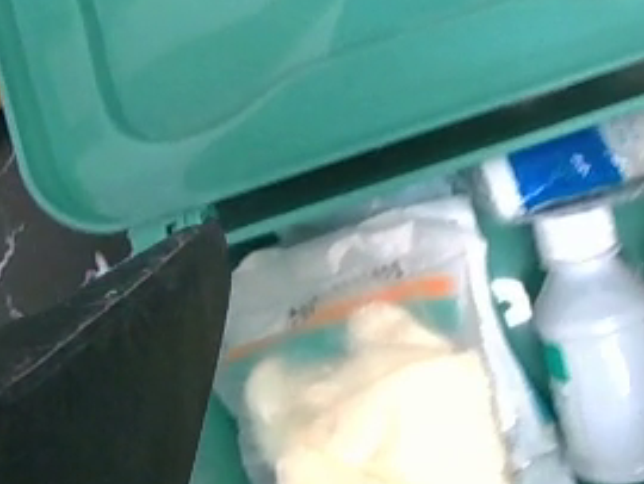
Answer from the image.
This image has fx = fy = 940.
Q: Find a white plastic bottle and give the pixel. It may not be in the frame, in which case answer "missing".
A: (607, 356)
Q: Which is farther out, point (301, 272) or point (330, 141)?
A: point (301, 272)
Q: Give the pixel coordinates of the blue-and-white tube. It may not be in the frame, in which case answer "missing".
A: (587, 163)
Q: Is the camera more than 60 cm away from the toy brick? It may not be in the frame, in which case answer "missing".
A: missing
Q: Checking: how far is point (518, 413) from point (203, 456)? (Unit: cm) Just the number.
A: 10.9
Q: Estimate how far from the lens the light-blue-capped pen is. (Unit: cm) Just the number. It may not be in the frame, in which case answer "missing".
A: missing
